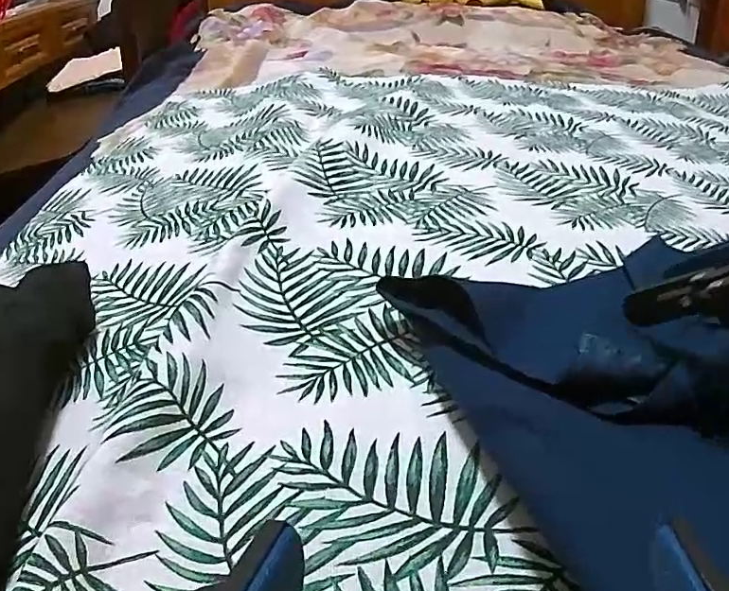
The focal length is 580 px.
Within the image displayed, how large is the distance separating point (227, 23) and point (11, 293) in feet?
4.311

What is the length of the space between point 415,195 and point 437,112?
27.3 centimetres

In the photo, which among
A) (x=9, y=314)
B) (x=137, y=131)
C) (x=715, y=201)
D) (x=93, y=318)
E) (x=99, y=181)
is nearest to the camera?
(x=9, y=314)

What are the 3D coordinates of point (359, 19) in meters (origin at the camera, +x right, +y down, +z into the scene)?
(-0.041, -0.719, 1.404)

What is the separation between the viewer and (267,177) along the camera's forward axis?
1.879 ft

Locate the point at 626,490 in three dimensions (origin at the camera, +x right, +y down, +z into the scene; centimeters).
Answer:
(9.8, 7.3, 19.6)

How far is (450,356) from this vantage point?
0.296 meters

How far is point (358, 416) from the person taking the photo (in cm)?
28.9

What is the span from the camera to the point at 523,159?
23.87 inches

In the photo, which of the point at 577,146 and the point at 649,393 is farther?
the point at 577,146

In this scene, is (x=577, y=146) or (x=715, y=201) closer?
(x=715, y=201)

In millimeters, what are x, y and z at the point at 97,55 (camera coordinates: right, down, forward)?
(-757, -676, 1402)

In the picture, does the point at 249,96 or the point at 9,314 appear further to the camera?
the point at 249,96

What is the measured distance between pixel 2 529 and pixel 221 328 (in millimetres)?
173

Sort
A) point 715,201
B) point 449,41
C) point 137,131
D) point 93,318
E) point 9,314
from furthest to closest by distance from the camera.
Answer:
point 449,41, point 137,131, point 715,201, point 93,318, point 9,314

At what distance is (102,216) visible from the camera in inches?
21.38

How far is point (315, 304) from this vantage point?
38.2 cm

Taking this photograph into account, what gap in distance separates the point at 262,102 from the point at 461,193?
0.392 m

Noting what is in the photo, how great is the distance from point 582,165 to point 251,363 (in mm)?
439

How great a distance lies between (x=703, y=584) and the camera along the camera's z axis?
74mm

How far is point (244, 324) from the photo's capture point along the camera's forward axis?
0.356 m

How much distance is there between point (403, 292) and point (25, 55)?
149.3 cm

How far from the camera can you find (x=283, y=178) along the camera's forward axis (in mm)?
509
